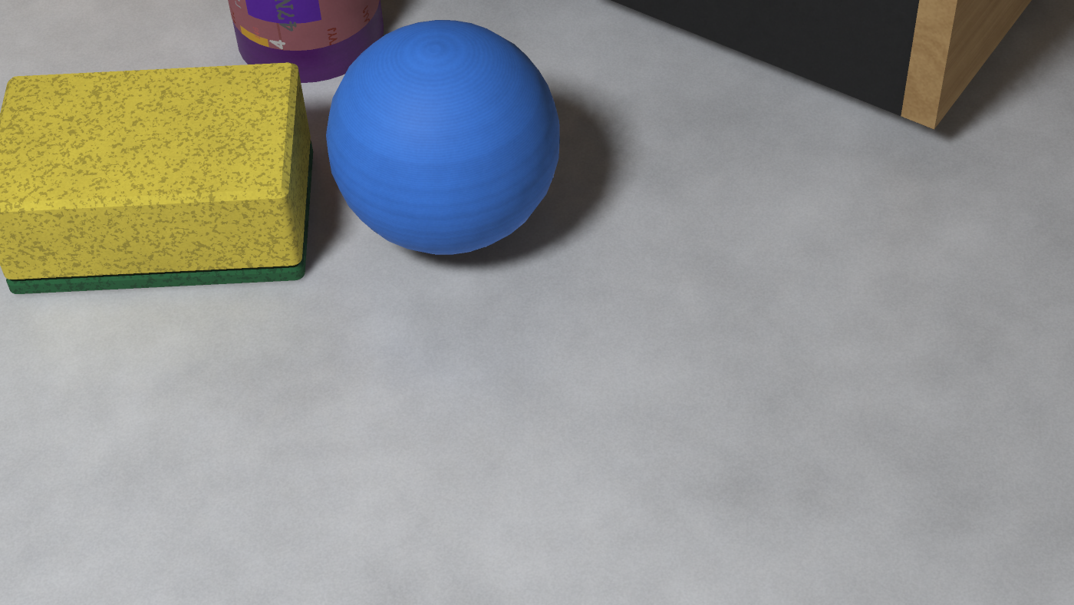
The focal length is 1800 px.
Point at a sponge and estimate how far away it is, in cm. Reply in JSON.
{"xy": [154, 178], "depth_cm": 54.8}
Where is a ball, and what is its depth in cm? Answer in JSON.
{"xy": [443, 137], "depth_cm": 52.5}
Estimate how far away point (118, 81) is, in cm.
57.8
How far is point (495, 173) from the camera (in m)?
0.532
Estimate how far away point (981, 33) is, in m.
0.590
